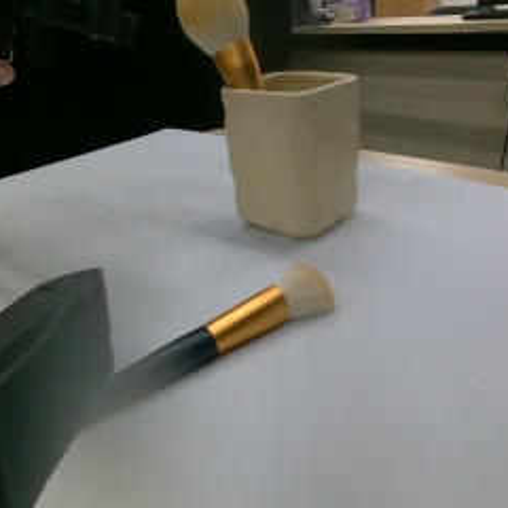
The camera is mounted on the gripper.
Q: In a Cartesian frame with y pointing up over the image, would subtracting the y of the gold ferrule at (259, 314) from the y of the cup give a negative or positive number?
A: positive
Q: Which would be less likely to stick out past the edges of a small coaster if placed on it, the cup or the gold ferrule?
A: the gold ferrule
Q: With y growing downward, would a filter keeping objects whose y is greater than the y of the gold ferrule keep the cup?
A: no
